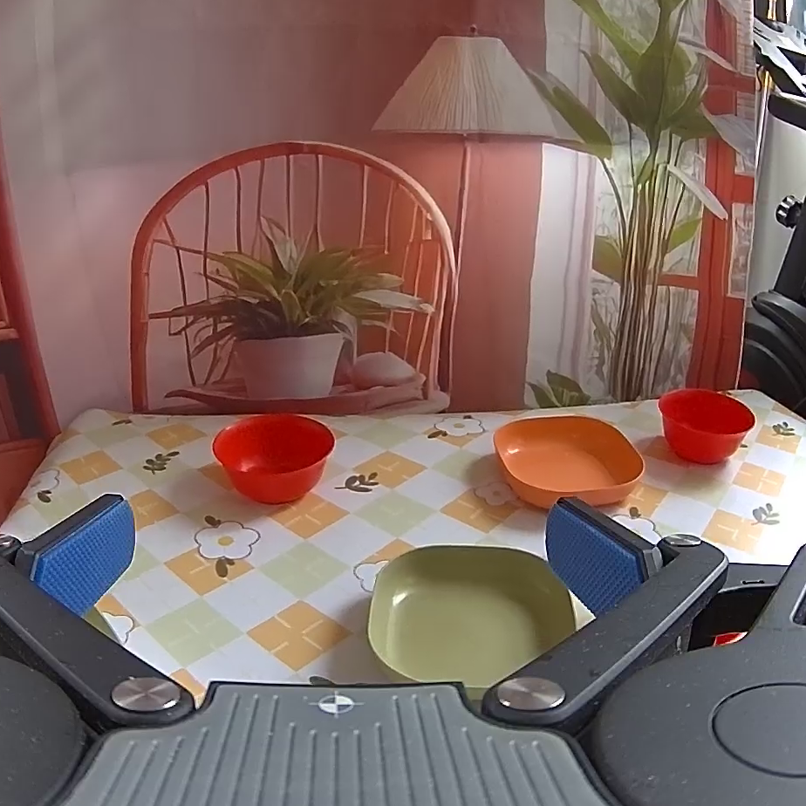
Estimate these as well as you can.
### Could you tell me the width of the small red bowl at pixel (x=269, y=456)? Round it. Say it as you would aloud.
four inches

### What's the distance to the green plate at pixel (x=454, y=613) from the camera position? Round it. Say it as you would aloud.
eighteen inches

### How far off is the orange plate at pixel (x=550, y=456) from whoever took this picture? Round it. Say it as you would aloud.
twenty-six inches

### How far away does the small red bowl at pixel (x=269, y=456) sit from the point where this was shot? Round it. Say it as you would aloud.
twenty-seven inches

